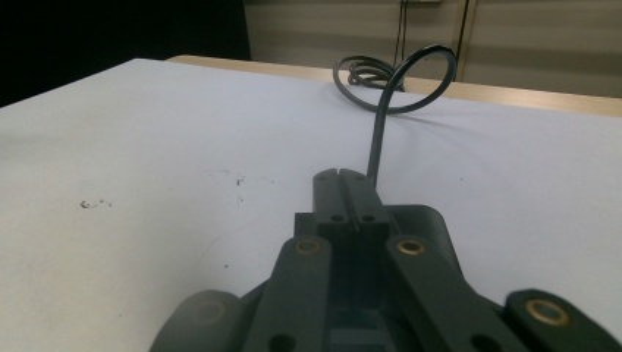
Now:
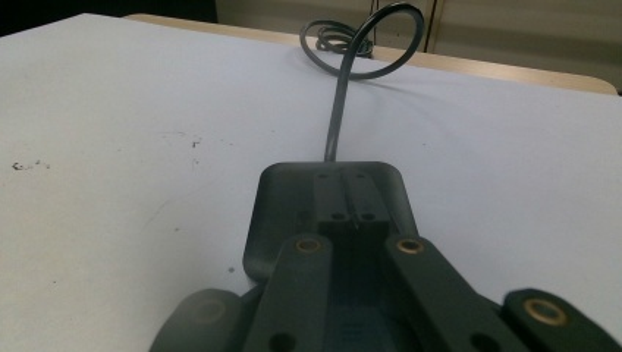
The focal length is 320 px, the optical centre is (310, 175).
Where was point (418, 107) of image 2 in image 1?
[454, 141]
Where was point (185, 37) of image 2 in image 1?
[225, 77]
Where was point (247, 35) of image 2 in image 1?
[282, 72]
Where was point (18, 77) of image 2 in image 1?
[83, 121]
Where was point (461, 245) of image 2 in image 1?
[506, 286]
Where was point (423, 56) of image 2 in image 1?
[455, 86]
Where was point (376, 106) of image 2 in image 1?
[411, 140]
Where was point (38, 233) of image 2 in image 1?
[104, 268]
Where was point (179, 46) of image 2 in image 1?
[221, 86]
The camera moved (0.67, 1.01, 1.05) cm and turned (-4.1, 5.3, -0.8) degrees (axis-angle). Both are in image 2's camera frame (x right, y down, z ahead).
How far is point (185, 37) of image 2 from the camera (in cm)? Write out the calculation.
In image 1: (225, 77)
Lens distortion: small
Corrected for the turn = (225, 77) rotated by (4.1, -5.3, 0.8) degrees = (191, 46)
Shift in y = 46 − 37 = 9 px, too small to triangulate
Depth by eye ≈ 44.7 cm
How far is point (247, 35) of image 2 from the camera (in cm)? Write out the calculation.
In image 1: (282, 72)
Lens distortion: small
Corrected for the turn = (282, 72) rotated by (4.1, -5.3, 0.8) degrees = (252, 44)
Shift in y = 44 − 35 = 9 px, too small to triangulate
Depth by eye ≈ 49.2 cm
